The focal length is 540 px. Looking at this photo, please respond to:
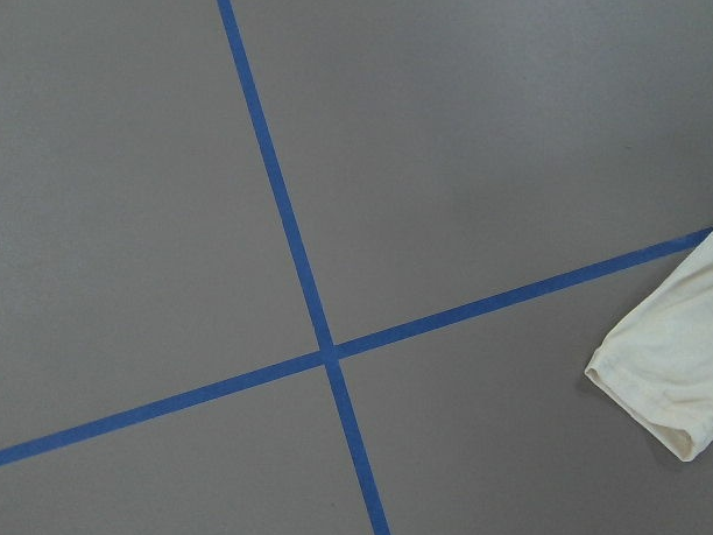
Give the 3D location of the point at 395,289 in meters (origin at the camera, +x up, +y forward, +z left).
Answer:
(-0.016, 0.383, -0.028)

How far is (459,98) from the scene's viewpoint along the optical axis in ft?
1.359

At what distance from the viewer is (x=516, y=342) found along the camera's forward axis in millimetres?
376

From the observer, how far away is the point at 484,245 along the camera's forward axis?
0.390 m

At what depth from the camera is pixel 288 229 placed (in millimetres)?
392

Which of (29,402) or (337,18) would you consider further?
(337,18)

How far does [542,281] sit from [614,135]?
128 mm

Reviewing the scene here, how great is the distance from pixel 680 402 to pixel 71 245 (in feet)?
1.426

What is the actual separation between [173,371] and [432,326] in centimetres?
18.1

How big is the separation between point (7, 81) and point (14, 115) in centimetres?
3.1

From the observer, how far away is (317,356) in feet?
1.223

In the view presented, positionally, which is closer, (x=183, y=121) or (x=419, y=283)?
(x=419, y=283)

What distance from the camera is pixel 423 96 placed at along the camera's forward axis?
414mm

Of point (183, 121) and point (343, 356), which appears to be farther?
point (183, 121)

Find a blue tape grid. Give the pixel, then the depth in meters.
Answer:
(322, 350), 0.373 meters

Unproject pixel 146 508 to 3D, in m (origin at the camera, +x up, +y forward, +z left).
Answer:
(-0.157, 0.352, 0.137)

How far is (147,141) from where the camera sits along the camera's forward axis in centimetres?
40.5

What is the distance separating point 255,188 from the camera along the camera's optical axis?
398 mm
